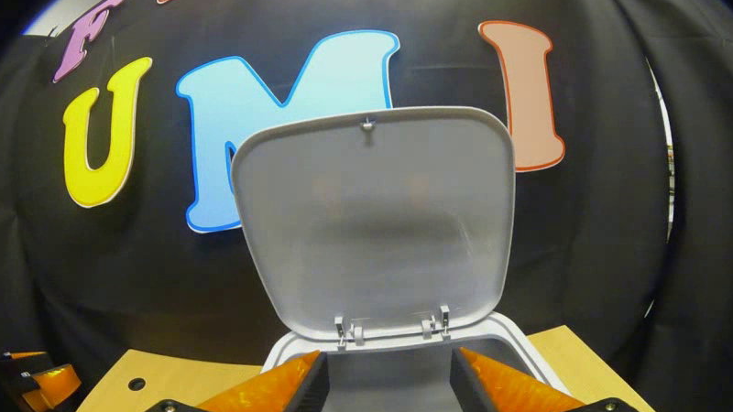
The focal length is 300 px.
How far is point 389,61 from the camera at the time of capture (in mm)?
361

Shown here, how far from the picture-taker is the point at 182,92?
358mm

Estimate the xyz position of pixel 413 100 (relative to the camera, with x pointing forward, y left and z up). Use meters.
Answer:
(0.371, -0.062, 0.165)

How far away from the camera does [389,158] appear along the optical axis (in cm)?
17.9

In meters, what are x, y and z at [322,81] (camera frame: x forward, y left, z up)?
(0.359, 0.061, 0.193)

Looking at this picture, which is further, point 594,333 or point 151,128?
point 594,333

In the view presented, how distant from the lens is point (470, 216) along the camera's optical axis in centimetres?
18.9

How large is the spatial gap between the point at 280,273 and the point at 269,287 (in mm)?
21

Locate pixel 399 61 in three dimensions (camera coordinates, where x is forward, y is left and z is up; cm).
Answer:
(36.2, -4.3, 23.1)

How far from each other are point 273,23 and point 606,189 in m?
0.658

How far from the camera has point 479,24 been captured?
355 mm

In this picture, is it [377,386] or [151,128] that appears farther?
[151,128]

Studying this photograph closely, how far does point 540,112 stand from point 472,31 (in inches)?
7.17

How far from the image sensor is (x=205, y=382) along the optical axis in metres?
0.443

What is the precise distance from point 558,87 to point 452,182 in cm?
40.0

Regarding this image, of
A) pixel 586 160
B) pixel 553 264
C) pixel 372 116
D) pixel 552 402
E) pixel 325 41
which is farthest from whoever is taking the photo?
pixel 553 264

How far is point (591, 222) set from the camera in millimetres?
430

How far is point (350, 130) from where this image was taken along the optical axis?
0.174 m

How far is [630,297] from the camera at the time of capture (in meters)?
0.393

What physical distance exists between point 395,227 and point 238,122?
0.301 meters

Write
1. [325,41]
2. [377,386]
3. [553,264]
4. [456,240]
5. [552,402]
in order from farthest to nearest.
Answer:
[553,264] → [325,41] → [377,386] → [456,240] → [552,402]

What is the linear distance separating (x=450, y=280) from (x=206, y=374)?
0.610 metres
